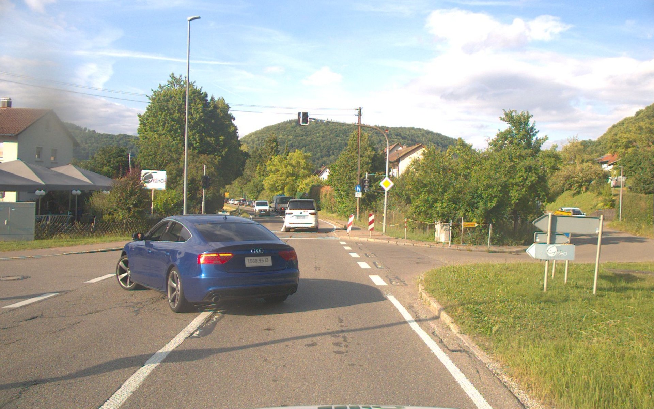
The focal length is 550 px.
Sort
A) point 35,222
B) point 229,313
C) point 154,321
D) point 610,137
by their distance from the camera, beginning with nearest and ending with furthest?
point 154,321, point 229,313, point 35,222, point 610,137

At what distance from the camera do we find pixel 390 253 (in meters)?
19.3

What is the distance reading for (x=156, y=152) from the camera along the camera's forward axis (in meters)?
54.4

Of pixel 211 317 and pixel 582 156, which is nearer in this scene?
pixel 211 317

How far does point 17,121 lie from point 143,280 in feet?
155

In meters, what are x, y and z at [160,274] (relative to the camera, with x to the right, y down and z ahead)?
(-2.72, 1.09, 8.67)

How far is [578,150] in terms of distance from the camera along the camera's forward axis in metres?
78.5

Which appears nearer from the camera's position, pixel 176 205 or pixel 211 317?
pixel 211 317

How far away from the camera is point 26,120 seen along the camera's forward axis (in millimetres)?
49270

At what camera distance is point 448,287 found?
9947 mm

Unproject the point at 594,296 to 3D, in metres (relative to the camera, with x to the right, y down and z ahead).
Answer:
(5.01, 1.74, 10.52)

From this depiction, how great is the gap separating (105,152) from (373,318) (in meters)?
45.0

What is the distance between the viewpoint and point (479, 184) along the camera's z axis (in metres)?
26.0

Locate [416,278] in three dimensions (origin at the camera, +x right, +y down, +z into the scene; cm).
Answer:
(179, 157, 1166)

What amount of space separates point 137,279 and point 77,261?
296 inches

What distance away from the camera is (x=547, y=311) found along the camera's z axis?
8.13 m

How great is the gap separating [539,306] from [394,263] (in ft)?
22.7

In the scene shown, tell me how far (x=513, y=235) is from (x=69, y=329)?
24280 millimetres

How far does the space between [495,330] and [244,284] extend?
3.31 metres

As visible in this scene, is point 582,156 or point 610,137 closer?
point 610,137

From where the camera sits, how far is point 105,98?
139ft

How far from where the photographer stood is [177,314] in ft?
26.0

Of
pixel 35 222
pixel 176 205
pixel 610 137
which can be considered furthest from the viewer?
pixel 610 137
